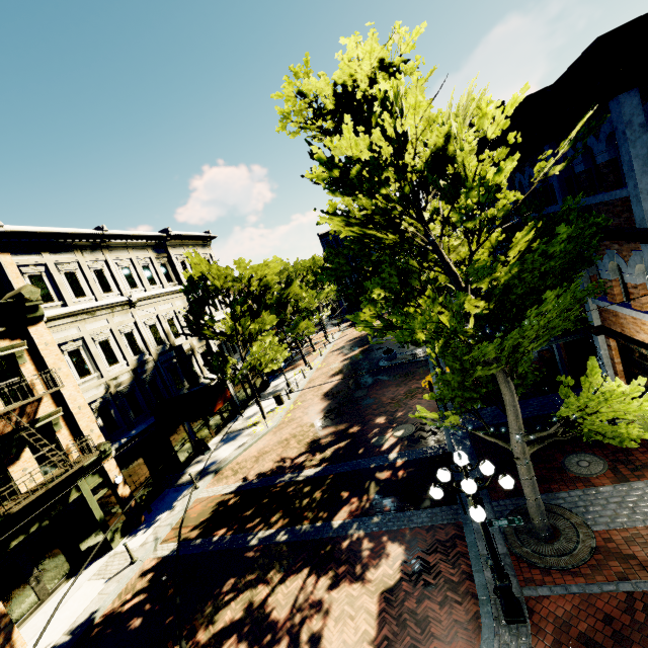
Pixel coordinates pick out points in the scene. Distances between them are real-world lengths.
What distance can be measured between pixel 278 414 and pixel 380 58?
63.1ft

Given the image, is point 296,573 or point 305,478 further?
point 305,478

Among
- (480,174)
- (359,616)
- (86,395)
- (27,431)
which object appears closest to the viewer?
(480,174)

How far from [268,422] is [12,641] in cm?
1288

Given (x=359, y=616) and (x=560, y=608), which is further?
(x=359, y=616)

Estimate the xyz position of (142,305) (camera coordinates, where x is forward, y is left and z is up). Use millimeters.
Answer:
(19562, 10973, 1131)

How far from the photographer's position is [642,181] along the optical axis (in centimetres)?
607

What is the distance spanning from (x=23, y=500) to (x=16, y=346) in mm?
5704

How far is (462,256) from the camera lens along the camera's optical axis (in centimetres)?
796

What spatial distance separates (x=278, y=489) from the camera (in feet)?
45.0

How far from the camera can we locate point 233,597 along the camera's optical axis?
30.9 feet

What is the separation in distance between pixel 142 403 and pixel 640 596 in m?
19.7

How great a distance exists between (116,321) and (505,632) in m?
19.7

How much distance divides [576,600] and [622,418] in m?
3.71

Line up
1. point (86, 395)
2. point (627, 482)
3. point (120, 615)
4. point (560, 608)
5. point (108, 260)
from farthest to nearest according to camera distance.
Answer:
point (108, 260) → point (86, 395) → point (120, 615) → point (627, 482) → point (560, 608)

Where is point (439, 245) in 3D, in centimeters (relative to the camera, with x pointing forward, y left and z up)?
(714, -255, 173)

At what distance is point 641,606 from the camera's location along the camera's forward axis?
5.89 metres

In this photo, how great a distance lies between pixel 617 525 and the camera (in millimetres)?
7320

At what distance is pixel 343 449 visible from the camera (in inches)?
587

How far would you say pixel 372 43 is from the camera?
1100 cm

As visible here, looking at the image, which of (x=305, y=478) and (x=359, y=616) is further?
(x=305, y=478)

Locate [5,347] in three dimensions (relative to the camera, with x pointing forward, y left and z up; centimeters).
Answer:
(1231, 1210, -90)

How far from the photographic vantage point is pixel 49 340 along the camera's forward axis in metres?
13.7
